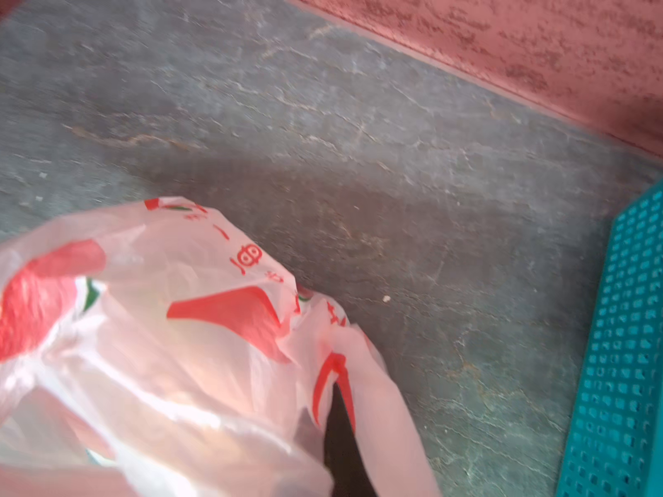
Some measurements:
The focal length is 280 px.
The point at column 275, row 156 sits 32.8 cm from the camera.
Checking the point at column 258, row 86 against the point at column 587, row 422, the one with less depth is the point at column 587, row 422.
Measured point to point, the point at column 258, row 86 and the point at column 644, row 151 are 46.1 cm apart.
